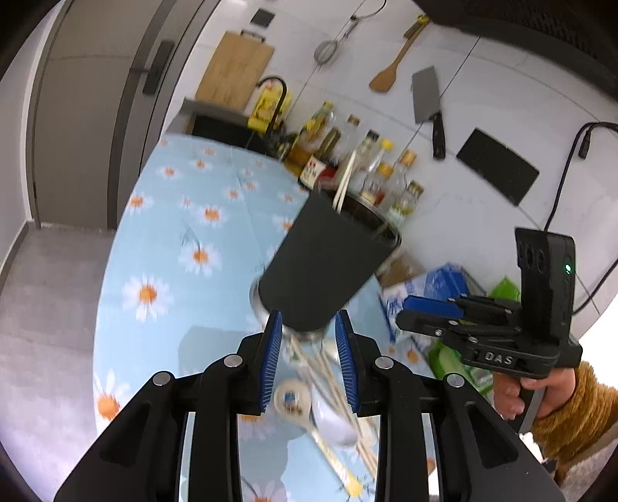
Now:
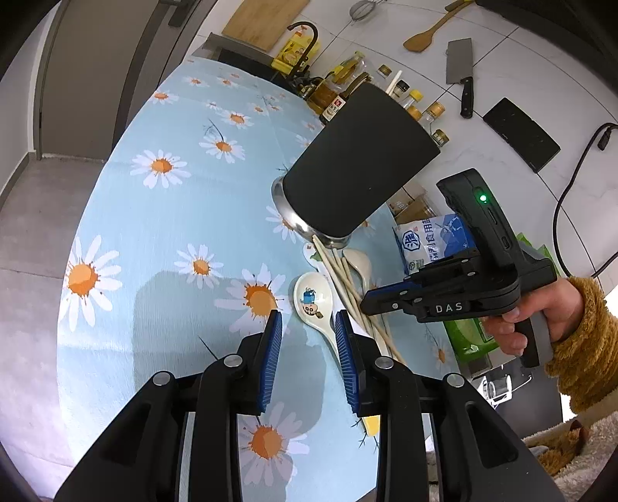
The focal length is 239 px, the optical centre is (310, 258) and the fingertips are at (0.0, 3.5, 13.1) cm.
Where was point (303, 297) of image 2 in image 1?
[284, 398]
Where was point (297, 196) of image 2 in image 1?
[273, 298]
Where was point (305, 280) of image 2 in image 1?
[285, 385]
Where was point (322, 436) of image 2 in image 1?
[310, 501]
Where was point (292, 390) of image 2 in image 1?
[280, 471]
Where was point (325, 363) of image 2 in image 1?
[307, 449]
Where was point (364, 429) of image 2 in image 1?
[347, 494]
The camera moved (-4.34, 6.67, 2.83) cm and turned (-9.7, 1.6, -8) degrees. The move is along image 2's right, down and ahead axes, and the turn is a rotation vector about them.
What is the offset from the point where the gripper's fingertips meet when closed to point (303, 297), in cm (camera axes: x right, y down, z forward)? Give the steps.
In image 1: (284, 398)
Lens distortion: too large to triangulate
Depth ≈ 20.3 cm
Right of the camera = (x − centre x) × depth / focal length = (303 − 310) × 20.3 / 239 = -0.6 cm
Down from the camera = (y − centre y) × depth / focal length = (297 − 258) × 20.3 / 239 = 3.3 cm
From the fingertips = (right, down, depth) − fingertips = (-0.6, 3.3, 20.3) − (0.0, 3.5, 13.1) = (-0.6, -0.2, 7.2) cm
Between the fingers? no
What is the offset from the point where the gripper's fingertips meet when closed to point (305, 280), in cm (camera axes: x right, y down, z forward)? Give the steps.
In image 1: (285, 385)
Lens distortion: too large to triangulate
Depth ≈ 20.6 cm
Right of the camera = (x − centre x) × depth / focal length = (305 − 310) × 20.6 / 239 = -0.4 cm
Down from the camera = (y − centre y) × depth / focal length = (280 − 258) × 20.6 / 239 = 1.9 cm
From the fingertips = (right, down, depth) − fingertips = (-0.4, 1.9, 20.6) − (0.0, 3.5, 13.1) = (-0.4, -1.6, 7.5) cm
Between the fingers? no
